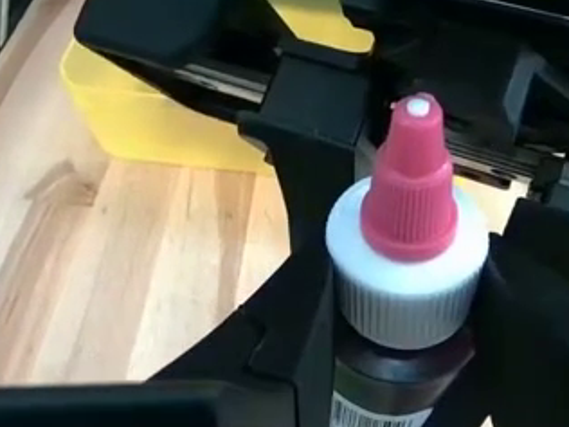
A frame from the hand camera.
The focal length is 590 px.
- nearer item, the small dark bottle at pixel 407,332 vs the spot at 200,150: The small dark bottle at pixel 407,332.
- nearer of the spot at 83,9 and the spot at 229,283: The spot at 83,9.
- the spot at 135,220 depth (from camera): 35 cm.
